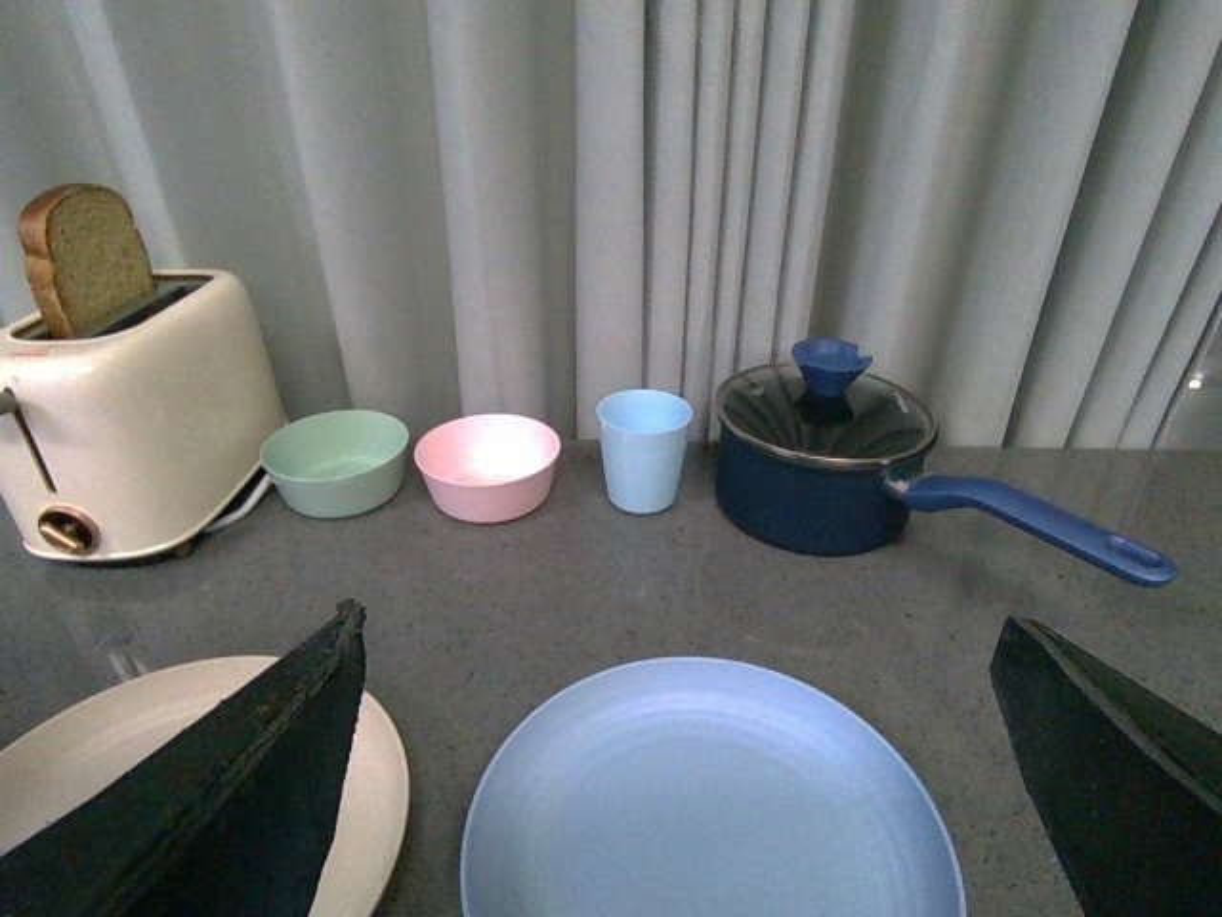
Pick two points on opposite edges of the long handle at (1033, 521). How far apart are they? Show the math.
Physical span ≈ 17.3 cm
Opposite edges: (899, 476), (1175, 569)
Span in the image = √((1175 - 899)² + (569 - 476)²) = 291 px
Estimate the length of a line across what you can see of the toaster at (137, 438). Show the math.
Physical span ≈ 15.7 cm
Opposite edges: (105, 329), (170, 549)
Span in the image = √((170 - 105)² + (549 - 329)²) = 229 px
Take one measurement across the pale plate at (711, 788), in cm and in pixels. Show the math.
Physical span ≈ 21.6 cm
Opposite edges: (478, 788), (923, 788)
Span in the image = 923 - 478 = 445 px
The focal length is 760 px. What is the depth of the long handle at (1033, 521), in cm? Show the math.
Depth = focal length · physical span / span in the image = 760 · 17.3 / 291 = 45.2 cm
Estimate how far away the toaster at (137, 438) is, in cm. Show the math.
Depth = focal length · physical span / span in the image = 760 · 15.7 / 229 = 52.1 cm
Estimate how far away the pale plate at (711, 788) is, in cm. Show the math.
Depth = focal length · physical span / span in the image = 760 · 21.6 / 445 = 36.9 cm
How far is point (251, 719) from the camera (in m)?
0.076
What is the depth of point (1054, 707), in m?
0.088
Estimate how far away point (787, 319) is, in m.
0.664
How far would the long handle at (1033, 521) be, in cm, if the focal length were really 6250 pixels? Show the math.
Depth = focal length · physical span / span in the image = 6250 · 17.3 / 291 = 371.6 cm
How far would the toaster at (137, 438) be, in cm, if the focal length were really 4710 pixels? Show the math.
Depth = focal length · physical span / span in the image = 4710 · 15.7 / 229 = 322.9 cm
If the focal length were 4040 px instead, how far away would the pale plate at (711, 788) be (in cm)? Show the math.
Depth = focal length · physical span / span in the image = 4040 · 21.6 / 445 = 196.1 cm
